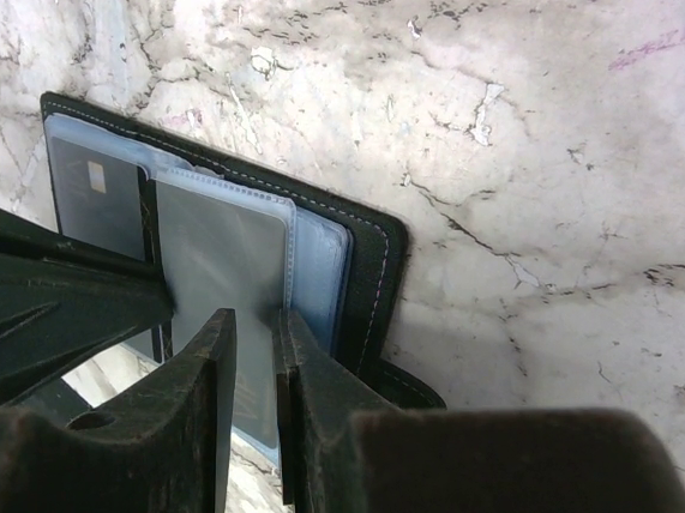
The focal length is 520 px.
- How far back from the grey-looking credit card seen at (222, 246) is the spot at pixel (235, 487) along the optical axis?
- 6.4 centimeters
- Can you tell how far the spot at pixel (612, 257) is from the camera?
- 10.2 centimeters
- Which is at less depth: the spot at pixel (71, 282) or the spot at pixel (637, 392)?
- the spot at pixel (637, 392)
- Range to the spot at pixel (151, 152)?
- 16.0 centimeters
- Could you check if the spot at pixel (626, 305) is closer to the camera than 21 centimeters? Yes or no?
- yes
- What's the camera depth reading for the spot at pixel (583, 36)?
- 9.2 centimeters
